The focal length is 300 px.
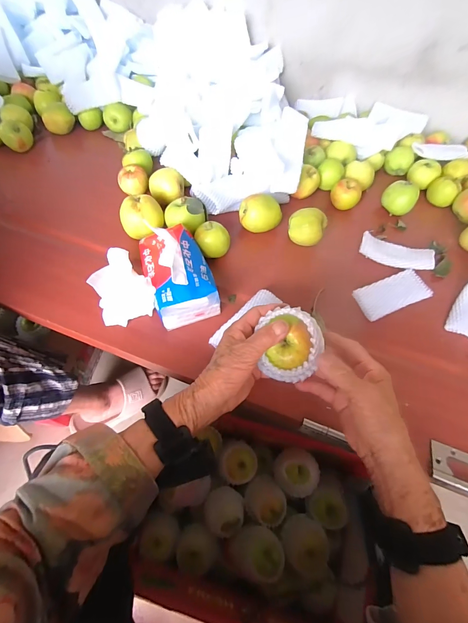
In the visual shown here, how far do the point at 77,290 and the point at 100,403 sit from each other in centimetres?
32.6

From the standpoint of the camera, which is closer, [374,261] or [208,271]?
[208,271]

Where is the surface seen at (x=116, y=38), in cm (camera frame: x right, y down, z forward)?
(-29.8, -69.3, 74.2)

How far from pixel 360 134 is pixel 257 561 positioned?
2.661 ft

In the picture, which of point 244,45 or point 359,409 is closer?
point 359,409

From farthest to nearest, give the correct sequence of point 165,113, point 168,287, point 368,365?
1. point 165,113
2. point 168,287
3. point 368,365

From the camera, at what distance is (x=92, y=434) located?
0.301m

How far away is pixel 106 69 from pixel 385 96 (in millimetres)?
682

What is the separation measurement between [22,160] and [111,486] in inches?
29.26

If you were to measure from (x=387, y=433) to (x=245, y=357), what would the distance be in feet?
0.468

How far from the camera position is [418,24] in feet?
1.993

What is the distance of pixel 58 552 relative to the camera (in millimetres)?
242

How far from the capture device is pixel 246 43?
2.289 ft

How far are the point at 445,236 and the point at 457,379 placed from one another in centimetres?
29.3

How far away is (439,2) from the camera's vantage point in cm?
57.7

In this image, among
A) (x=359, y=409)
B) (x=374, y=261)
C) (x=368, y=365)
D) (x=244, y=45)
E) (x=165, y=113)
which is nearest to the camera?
(x=359, y=409)

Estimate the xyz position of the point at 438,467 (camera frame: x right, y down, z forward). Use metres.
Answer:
(0.243, 0.185, 0.369)

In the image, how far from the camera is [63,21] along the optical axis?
2.477ft

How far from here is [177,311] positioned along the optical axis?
0.425 meters

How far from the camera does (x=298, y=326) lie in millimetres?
315

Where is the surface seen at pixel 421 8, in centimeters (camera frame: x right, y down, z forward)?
(37.3, -60.3, 59.0)

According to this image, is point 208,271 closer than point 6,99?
Yes

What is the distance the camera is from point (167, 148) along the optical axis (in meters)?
0.577
